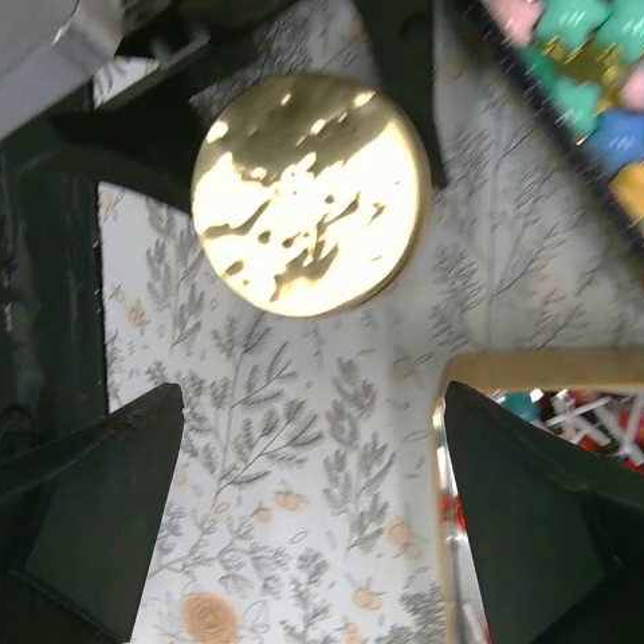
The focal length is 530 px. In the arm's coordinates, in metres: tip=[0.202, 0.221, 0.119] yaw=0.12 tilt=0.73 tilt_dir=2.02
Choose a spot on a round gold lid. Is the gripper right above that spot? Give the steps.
Round gold lid: pixel (313, 181)
Going straight down, the gripper lands at: (378, 327)
Offset right in the image ≈ -0.011 m
Offset up in the image ≈ 0.062 m
Image right, in the arm's axes = (cos(yaw), sin(yaw)) = (cos(0.12), sin(0.12)) = (0.993, 0.120)
Image up, in the arm's axes = (-sin(yaw), cos(yaw)) = (-0.120, 0.993)
Move = offset right × image right + offset up × image up = -0.011 × (0.993, 0.120) + 0.062 × (-0.120, 0.993) = (-0.018, 0.060) m
Goal = tip + move = (0.202, 0.221) + (-0.018, 0.060) = (0.184, 0.281) m
Distance to move = √((-0.018)² + 0.060²) = 0.063 m
Lined up (within 0.02 m)? 0.063 ≥ 0.02, so no
